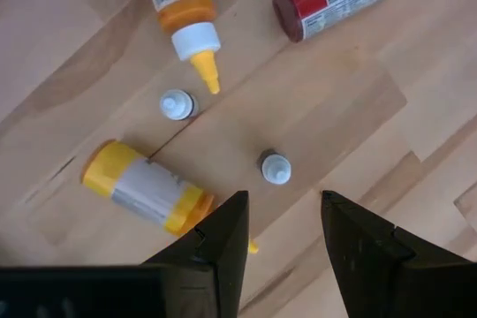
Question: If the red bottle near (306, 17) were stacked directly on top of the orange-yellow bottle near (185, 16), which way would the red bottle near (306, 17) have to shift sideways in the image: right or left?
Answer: left

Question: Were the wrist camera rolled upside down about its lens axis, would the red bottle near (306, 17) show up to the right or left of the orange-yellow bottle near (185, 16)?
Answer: left

